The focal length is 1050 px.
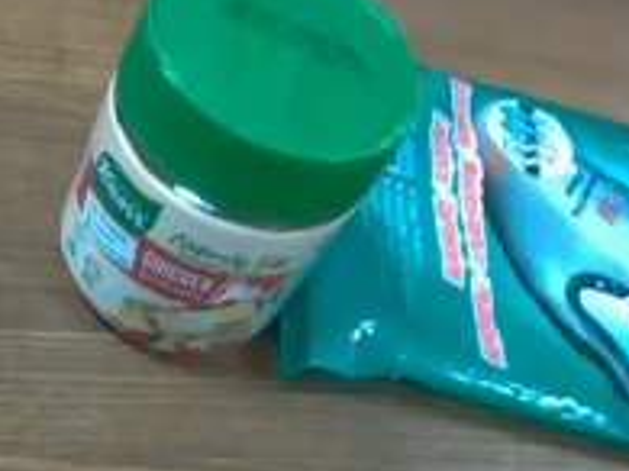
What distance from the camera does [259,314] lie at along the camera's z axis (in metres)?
0.272

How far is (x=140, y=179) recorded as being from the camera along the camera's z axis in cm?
23.5

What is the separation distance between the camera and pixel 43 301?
0.895ft

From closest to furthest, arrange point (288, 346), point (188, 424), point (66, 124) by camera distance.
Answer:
point (188, 424), point (288, 346), point (66, 124)

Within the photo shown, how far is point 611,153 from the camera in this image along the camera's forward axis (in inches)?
15.39

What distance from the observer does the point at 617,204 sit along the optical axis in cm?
37.5

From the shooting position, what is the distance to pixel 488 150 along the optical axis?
1.202 feet

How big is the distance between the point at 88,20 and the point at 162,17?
0.408ft

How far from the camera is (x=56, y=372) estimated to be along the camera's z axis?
10.30 inches

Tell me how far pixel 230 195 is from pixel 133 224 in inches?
1.09

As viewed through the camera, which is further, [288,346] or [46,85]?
[46,85]

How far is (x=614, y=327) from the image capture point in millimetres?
340

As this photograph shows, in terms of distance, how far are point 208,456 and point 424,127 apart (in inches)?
5.65

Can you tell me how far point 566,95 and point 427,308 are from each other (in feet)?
0.491

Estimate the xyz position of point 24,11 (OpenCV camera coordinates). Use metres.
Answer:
(-0.094, -0.073, 0.336)

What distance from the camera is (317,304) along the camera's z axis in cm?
29.5

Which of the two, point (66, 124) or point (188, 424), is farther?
point (66, 124)

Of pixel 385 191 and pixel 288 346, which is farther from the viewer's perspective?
pixel 385 191

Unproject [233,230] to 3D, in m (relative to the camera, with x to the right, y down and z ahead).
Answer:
(-0.019, -0.001, 0.238)

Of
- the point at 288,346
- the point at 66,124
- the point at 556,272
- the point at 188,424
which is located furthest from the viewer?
the point at 556,272

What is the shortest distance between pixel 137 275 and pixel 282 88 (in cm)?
5.9

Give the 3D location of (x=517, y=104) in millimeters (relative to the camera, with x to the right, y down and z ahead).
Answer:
(67, -44, 388)

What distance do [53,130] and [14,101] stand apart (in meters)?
0.015
